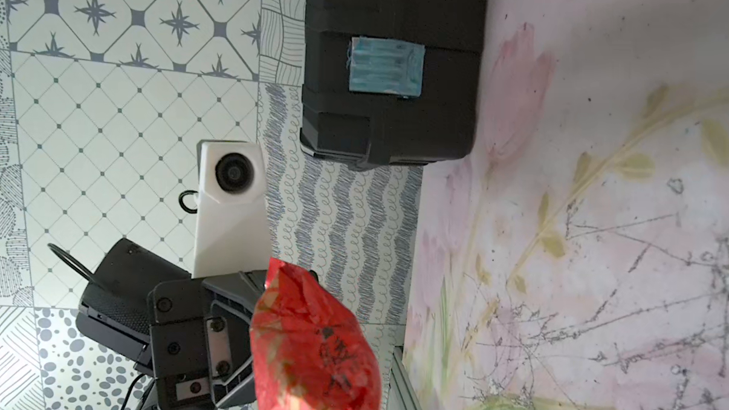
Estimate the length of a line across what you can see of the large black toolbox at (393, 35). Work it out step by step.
Real size ≈ 17.7 cm
Opposite edges: (306, 32), (483, 40)
Size in the image = √((483 - 306)² + (40 - 32)²) = 177 px
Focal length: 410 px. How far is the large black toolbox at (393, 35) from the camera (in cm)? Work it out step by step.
Depth = focal length × real size / size in the image = 410 × 17.7 / 177 = 41.0 cm
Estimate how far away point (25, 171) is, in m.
0.592
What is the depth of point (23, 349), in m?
0.657
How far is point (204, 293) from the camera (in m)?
0.221
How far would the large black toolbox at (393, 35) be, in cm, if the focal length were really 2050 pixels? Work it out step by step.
Depth = focal length × real size / size in the image = 2050 × 17.7 / 177 = 205.0 cm
